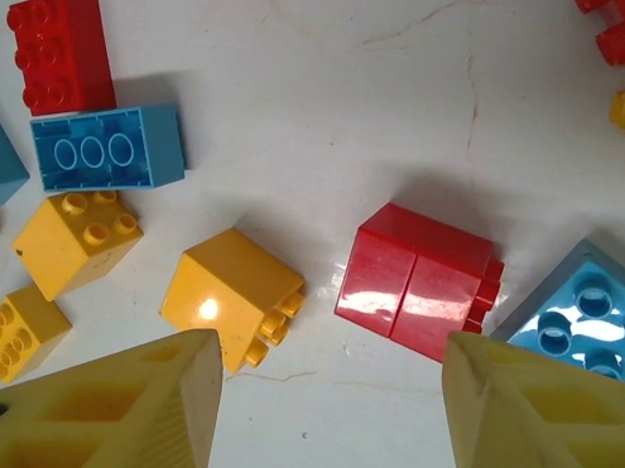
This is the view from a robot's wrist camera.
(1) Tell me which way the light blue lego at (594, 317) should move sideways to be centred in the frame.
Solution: left
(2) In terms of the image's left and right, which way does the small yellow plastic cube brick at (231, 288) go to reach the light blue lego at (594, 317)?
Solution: right
